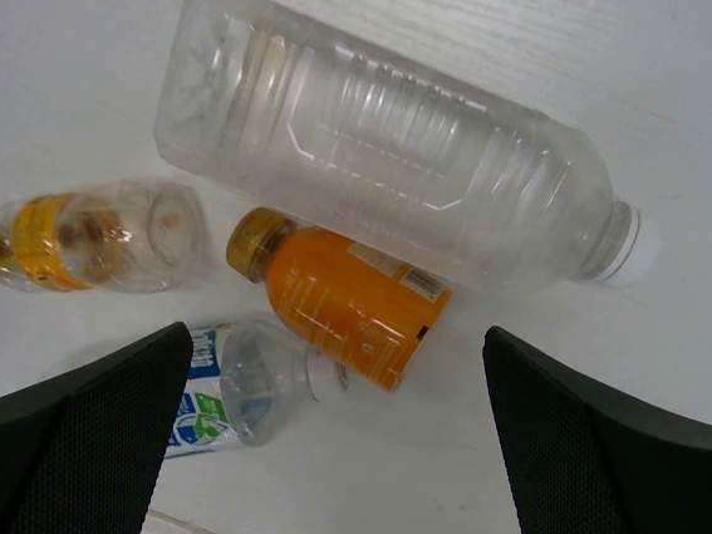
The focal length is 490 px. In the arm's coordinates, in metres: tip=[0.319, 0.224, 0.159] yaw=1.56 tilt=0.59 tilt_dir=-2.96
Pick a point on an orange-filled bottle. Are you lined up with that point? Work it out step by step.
Orange-filled bottle: at (366, 308)
Spot straight below the gripper: (371, 249)
Gap right in the image ≈ -0.001 m
Gap up in the image ≈ -0.024 m
Image right, in the arm's axes = (cos(yaw), sin(yaw)) = (cos(1.56), sin(1.56)) = (0.011, 1.000)
Image up, in the arm's axes = (-sin(yaw), cos(yaw)) = (-1.000, 0.011)
Move = gap right * image right + gap up * image up = -0.001 * (0.011, 1.000) + (-0.024) * (-1.000, 0.011) = (0.024, -0.001) m
Target = tip + move = (0.319, 0.224) + (0.024, -0.001) = (0.343, 0.223) m
Distance to move = sqrt(0.024^2 + (-0.001)^2) = 0.024 m
Lined up (within 0.02 m)? 0.024 >= 0.02, so no
